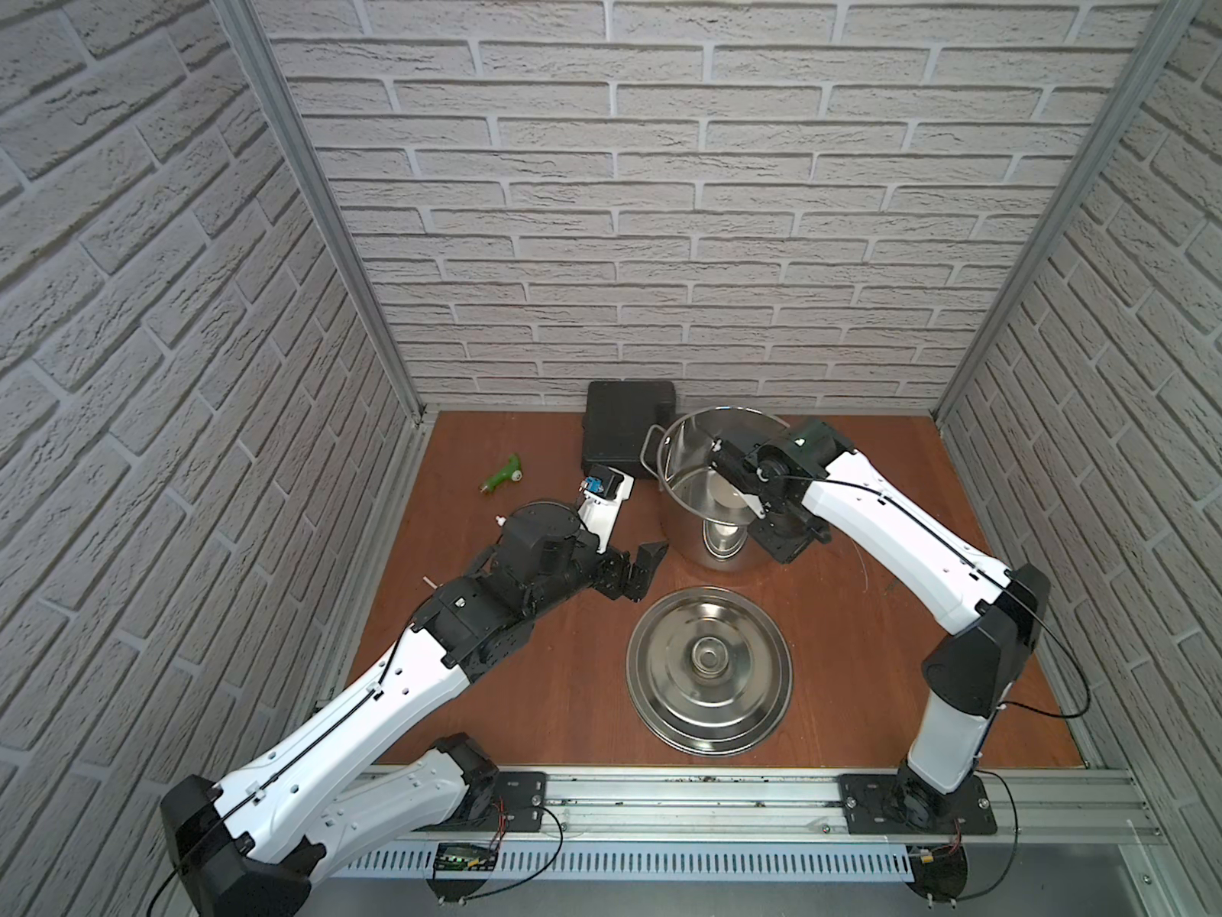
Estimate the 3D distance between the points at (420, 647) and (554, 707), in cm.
42.1
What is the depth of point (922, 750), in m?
0.634
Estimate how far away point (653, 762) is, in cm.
79.2
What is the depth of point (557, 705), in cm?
84.3
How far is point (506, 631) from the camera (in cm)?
50.2
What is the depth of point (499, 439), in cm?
117.8
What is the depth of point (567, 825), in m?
0.745
